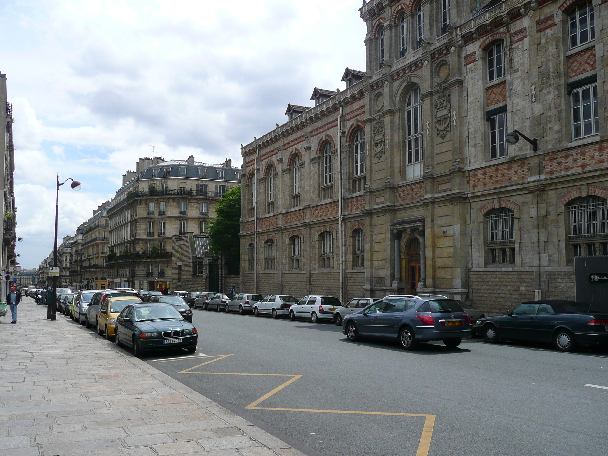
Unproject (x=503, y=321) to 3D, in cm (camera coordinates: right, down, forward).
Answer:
(618, 290, 1595)

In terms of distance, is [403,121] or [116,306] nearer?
[116,306]

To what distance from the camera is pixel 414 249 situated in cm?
2630

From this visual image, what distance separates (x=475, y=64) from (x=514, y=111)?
3310mm

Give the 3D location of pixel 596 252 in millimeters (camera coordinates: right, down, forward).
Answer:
(10194, 873, 17996)

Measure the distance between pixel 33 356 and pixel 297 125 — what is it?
88.7 feet

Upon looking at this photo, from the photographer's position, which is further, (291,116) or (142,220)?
(142,220)

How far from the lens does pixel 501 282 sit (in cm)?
2121

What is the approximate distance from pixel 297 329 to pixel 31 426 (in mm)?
15642

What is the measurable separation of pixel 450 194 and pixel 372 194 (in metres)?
6.02

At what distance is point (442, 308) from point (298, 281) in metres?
22.3

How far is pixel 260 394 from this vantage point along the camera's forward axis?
850cm

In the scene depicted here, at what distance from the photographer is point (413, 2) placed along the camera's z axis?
26.9 m

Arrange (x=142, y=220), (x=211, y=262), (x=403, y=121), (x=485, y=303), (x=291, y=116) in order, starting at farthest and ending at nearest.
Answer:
(x=142, y=220)
(x=211, y=262)
(x=291, y=116)
(x=403, y=121)
(x=485, y=303)

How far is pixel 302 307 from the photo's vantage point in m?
27.0

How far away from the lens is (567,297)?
736 inches

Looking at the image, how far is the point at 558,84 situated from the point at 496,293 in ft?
28.0

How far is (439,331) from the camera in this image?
13.8m

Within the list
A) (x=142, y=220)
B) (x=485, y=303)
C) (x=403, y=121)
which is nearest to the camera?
(x=485, y=303)

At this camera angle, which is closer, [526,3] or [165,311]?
[165,311]

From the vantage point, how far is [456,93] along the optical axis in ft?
77.6

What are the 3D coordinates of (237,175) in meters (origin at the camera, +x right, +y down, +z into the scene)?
(-10.33, -8.09, 78.82)

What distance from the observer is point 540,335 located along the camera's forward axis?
14.8 metres
